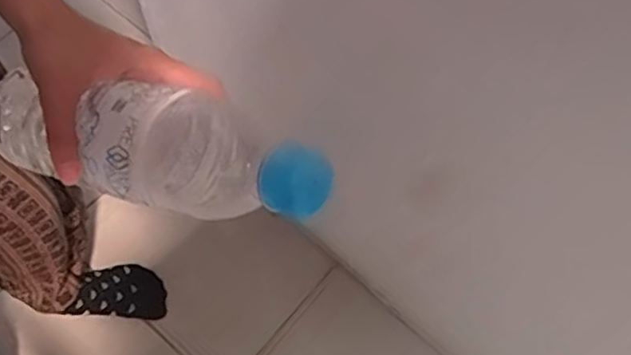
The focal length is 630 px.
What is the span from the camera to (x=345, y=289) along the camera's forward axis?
1.06 meters

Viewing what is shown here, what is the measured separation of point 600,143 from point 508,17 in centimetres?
10.4

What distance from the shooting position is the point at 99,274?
1.03 m

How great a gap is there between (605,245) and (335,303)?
2.058 ft

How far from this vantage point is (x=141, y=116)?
0.31 metres

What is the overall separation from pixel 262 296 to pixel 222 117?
0.76 m

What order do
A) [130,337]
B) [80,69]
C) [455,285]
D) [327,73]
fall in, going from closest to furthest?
[80,69]
[327,73]
[455,285]
[130,337]

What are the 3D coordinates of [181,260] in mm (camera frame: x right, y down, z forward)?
(-226, 140, 1063)

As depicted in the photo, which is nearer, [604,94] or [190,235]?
[604,94]

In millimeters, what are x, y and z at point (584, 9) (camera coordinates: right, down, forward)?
(151, -95, 361)

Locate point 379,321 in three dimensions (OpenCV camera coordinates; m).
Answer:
(0.105, 0.237, 1.042)

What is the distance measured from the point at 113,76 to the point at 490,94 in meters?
0.27

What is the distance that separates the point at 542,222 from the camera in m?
0.51

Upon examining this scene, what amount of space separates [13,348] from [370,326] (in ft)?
1.90

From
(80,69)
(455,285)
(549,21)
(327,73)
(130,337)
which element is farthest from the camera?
(130,337)

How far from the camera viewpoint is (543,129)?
0.45 m

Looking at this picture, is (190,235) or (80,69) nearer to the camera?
(80,69)

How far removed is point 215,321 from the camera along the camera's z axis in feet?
3.41

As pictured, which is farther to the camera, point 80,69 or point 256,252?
point 256,252

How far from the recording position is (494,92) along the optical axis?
0.46m

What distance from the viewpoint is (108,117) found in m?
0.32

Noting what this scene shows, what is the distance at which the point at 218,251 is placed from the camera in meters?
1.07

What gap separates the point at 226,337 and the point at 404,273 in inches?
13.33
